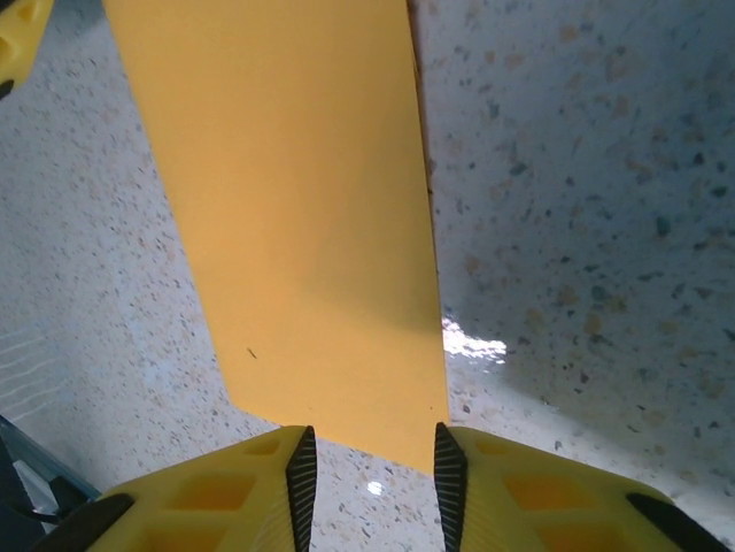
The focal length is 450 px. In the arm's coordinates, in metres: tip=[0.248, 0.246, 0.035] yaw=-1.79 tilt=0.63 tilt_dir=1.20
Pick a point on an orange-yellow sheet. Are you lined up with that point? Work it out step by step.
Orange-yellow sheet: at (279, 106)
Spot straight below the gripper: (440, 384)
Gap right in the image ≈ -0.048 m
Gap up in the image ≈ 0.066 m
Image right, in the arm's axes = (cos(yaw), sin(yaw)) = (cos(-1.79), sin(-1.79)) = (-0.217, -0.976)
Image up, in the arm's axes = (-sin(yaw), cos(yaw)) = (0.976, -0.217)
Move = gap right · image right + gap up · image up = -0.048 · (-0.217, -0.976) + 0.066 · (0.976, -0.217) = (0.075, 0.033) m
New position = tip + move = (0.248, 0.246) + (0.075, 0.033) = (0.323, 0.279) m
Distance to move = √(0.075² + 0.033²) = 0.082 m
Lined up (within 0.02 m)? 0.082 ≥ 0.02, so no
